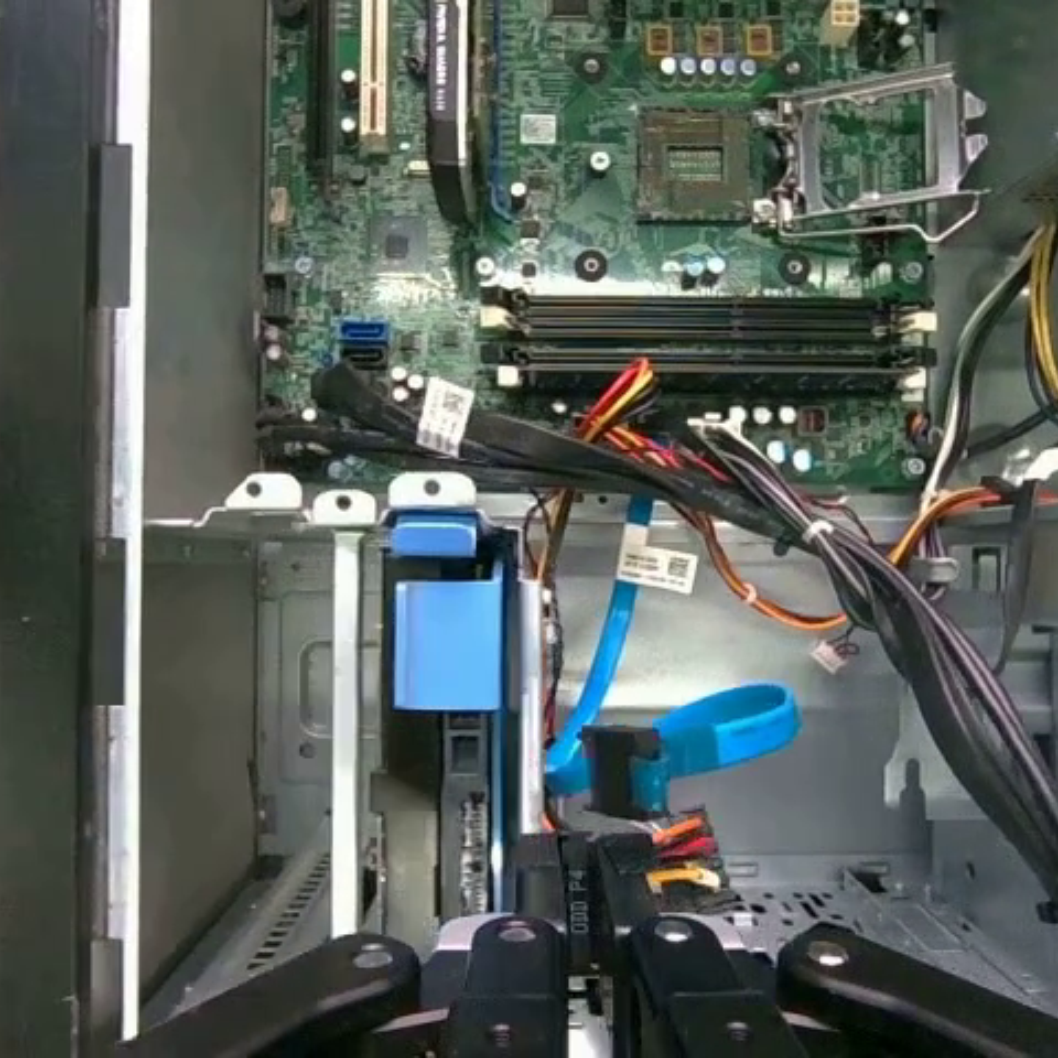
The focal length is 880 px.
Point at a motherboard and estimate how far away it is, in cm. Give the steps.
Position in the image: (532, 197)
Opposite edges: (267, 224), (930, 246)
Span in pixels = √((930 - 267)² + (246 - 224)²) = 663 px
True span ≈ 24.2 cm
Distance = focal length · true span / span in pixels = 880 · 24.2 / 663 = 32.1 cm
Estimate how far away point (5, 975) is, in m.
0.158
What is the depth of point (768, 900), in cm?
31.3
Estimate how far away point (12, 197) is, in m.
0.161
